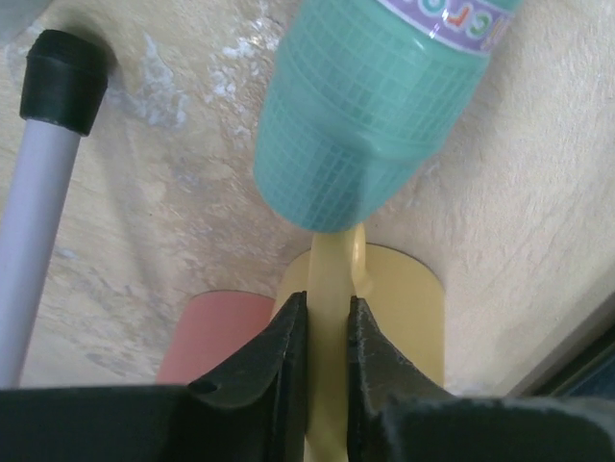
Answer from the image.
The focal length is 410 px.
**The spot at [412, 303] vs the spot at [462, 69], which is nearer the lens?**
spot at [462, 69]

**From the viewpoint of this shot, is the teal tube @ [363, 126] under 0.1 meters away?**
yep

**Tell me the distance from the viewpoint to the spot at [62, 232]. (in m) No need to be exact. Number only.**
0.21

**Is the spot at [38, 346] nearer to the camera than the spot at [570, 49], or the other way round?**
spot at [570, 49]

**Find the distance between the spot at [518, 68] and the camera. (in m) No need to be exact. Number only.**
0.11

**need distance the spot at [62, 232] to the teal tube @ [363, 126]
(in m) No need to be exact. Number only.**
0.18

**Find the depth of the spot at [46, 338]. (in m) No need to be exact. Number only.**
0.32

